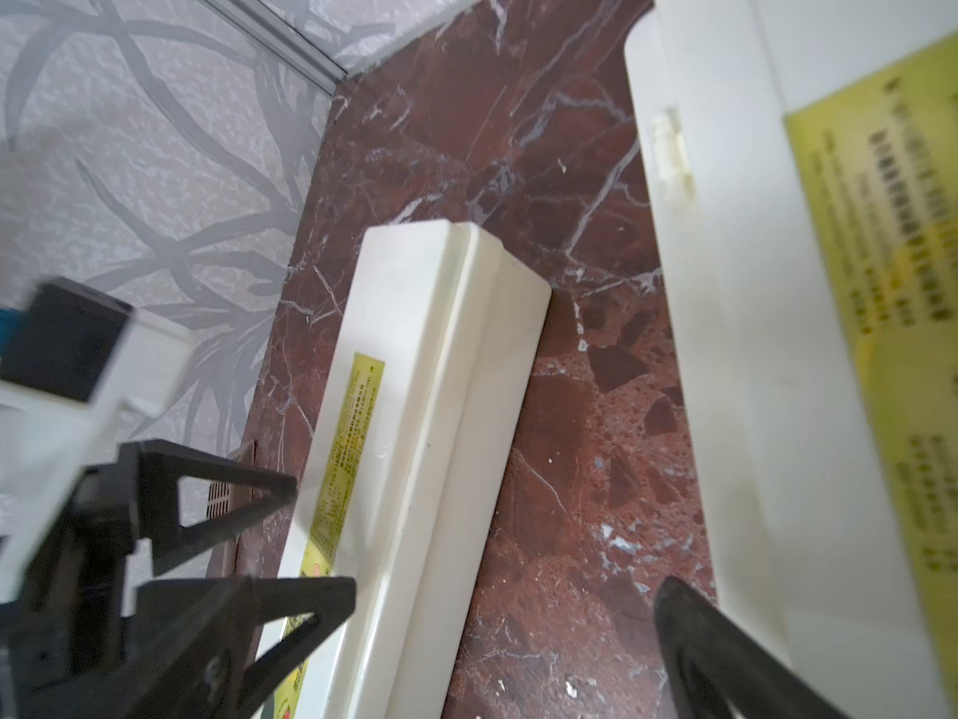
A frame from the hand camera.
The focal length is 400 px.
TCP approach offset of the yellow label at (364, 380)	0.121m.
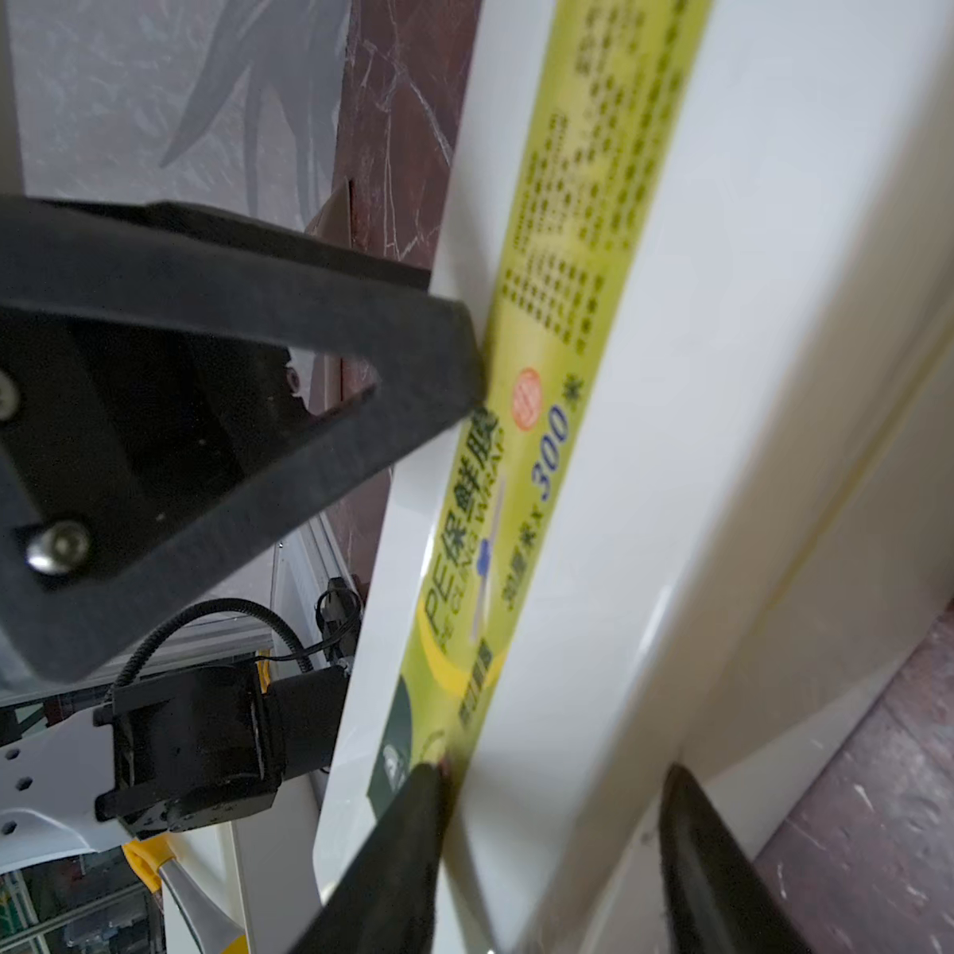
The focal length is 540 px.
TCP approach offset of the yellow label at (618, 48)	0.013m.
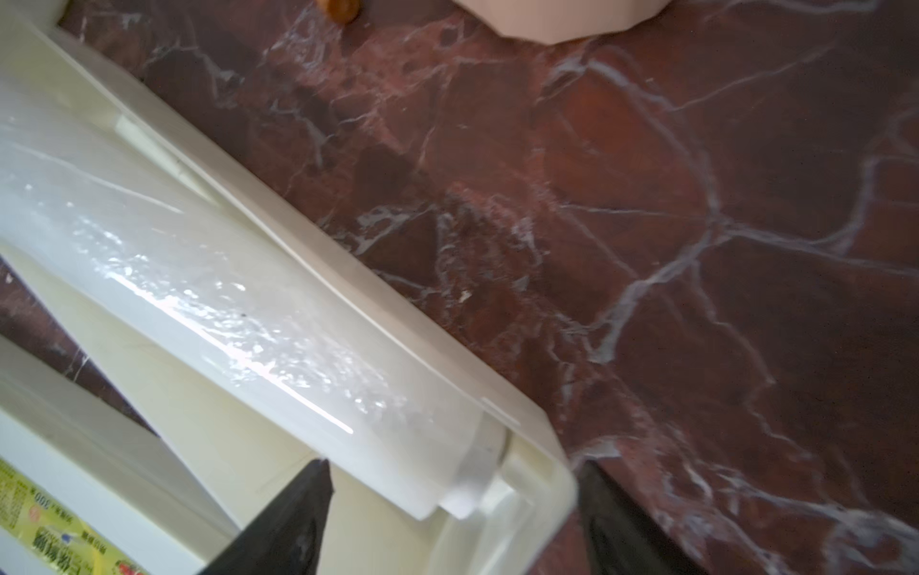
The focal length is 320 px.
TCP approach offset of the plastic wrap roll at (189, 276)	0.042m.
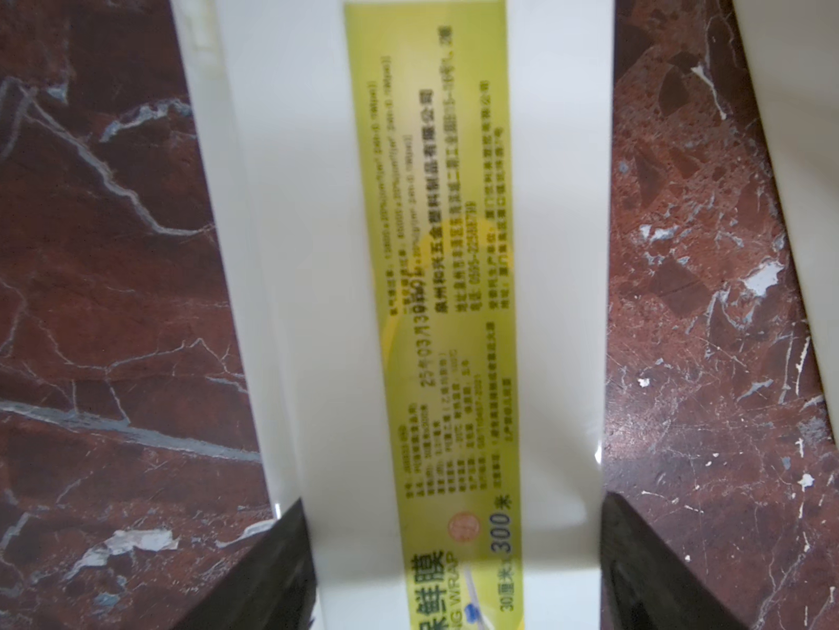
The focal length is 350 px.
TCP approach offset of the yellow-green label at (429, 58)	0.015m.
